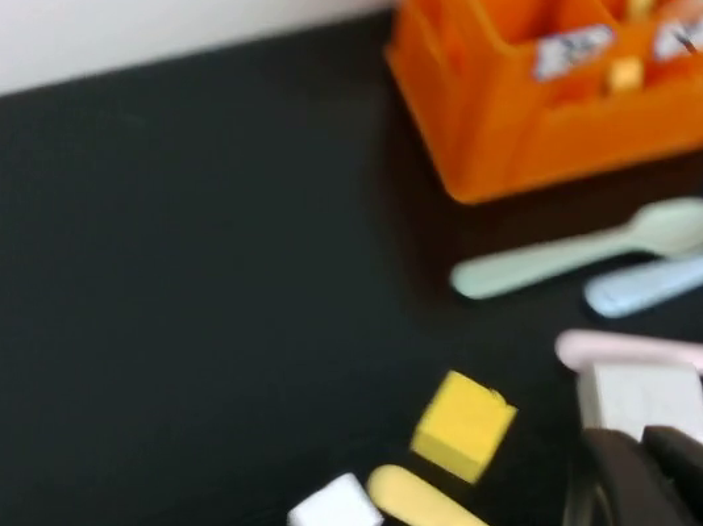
[INFO] the spot at (121, 155) distance to camera: 47.4cm
[INFO] the spot at (308, 117) camera distance: 50.7cm
[INFO] estimated 3D distance, the spot at (225, 518) to the spot at (574, 179): 30.1cm
[INFO] the spot at (307, 375) range from camera: 41.4cm
[INFO] estimated 3D distance, the spot at (120, 167) to the spot at (308, 117): 12.0cm
[INFO] the spot at (120, 167) z distance from camera: 46.9cm
